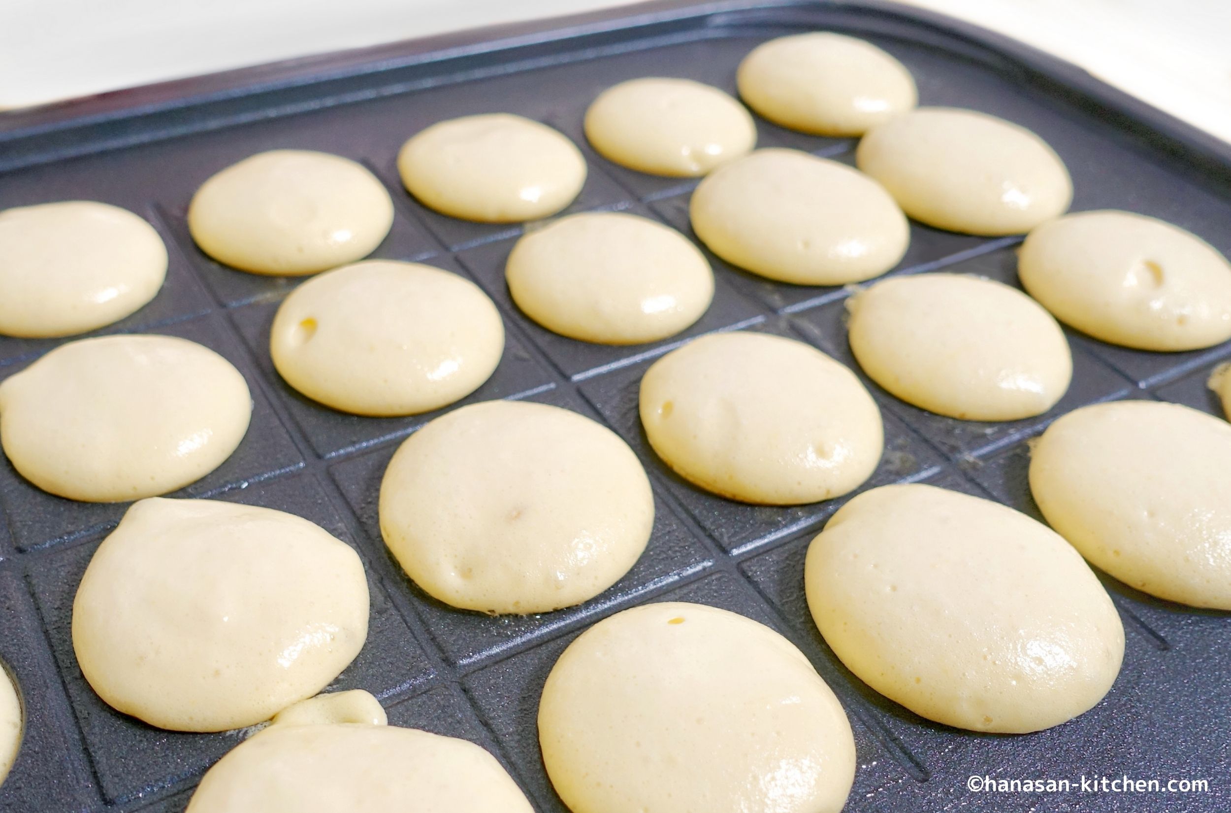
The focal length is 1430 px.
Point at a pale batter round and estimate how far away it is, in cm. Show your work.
Pixel: (961, 609)
Endpoints: (814, 542), (1114, 678)
Size in the image = sqrt((1114 - 814)**2 + (678 - 542)**2) = 329 px
Actual size ~ 4.8 cm
Depth = focal length * actual size / size in the image = 1430 * 4.8 / 329 = 20.9 cm
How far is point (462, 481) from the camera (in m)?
0.221
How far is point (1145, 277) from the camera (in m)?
0.269
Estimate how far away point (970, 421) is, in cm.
25.0
